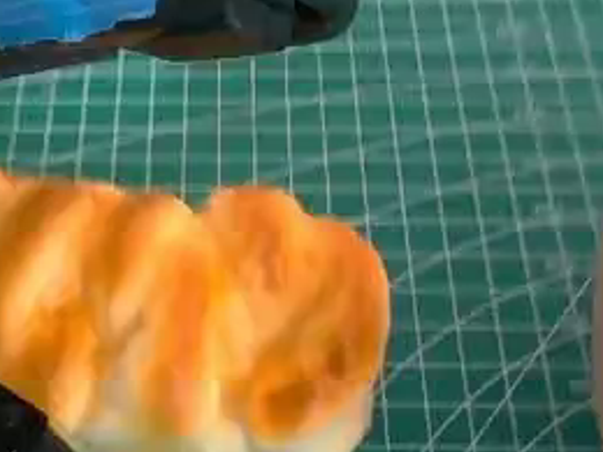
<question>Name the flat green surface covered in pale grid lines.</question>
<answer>A cutting mat</answer>
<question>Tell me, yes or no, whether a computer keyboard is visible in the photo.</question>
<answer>No, there is no computer keyboard in the photo.</answer>
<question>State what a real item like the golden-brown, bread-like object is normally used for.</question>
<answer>It is normally eaten as food.</answer>
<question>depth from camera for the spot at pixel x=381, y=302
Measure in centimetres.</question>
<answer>19.3 cm</answer>
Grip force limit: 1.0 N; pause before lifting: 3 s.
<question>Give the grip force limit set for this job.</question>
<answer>1.0 N</answer>
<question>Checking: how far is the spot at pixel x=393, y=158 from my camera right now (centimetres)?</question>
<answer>25.7 cm</answer>
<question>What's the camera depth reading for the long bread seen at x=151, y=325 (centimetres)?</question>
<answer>18.2 cm</answer>
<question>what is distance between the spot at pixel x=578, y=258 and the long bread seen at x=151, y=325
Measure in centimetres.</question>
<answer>11.9 cm</answer>
